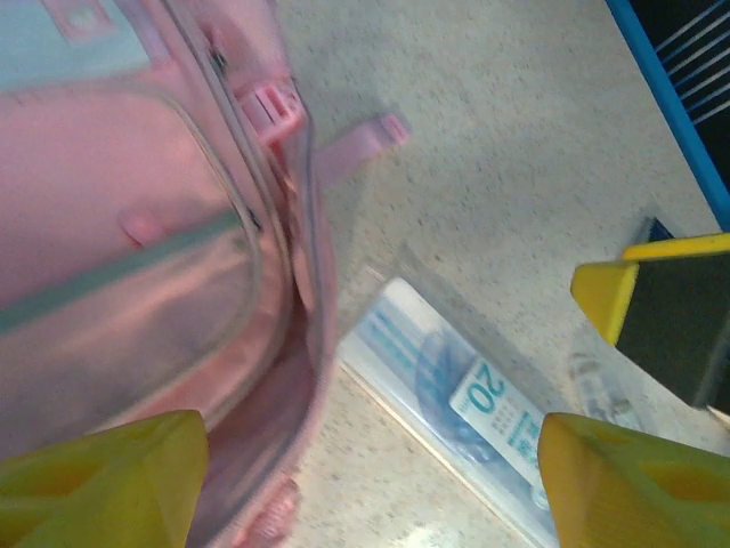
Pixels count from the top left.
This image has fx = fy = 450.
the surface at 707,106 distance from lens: 54.3 cm
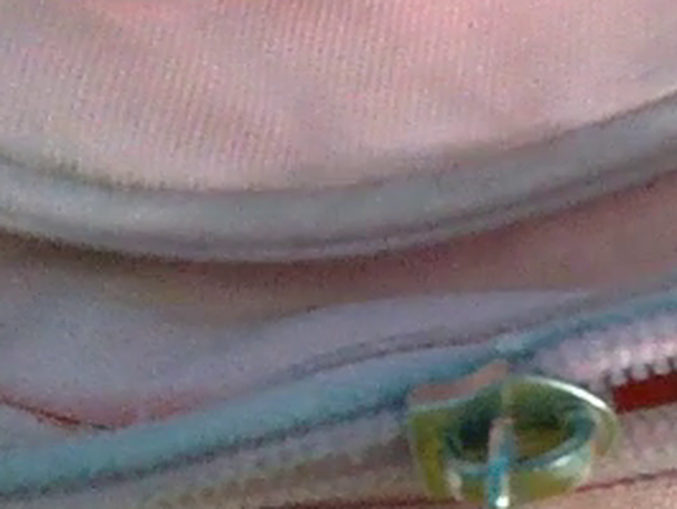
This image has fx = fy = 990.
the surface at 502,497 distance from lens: 6.7 cm
